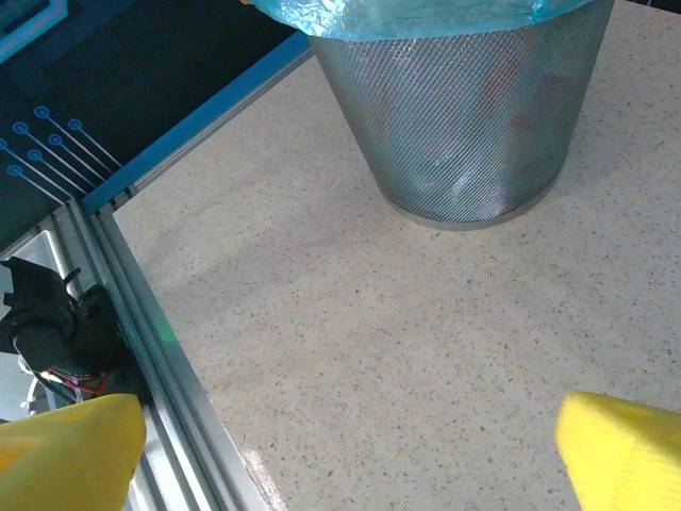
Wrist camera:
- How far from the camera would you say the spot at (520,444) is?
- Roughly 13.1 inches from the viewpoint.
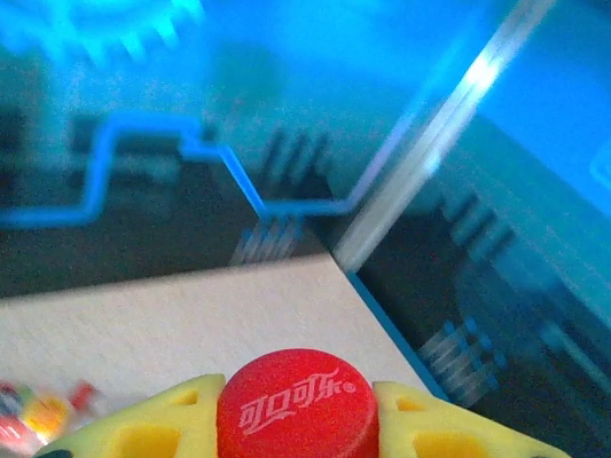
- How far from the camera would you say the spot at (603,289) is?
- Roughly 24.8 inches from the viewpoint.
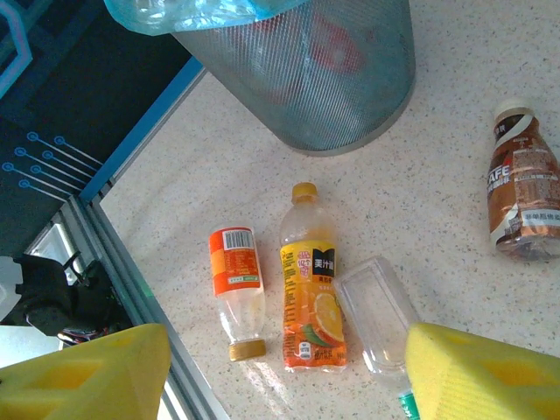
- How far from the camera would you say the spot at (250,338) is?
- Roughly 15.0 inches from the viewpoint.
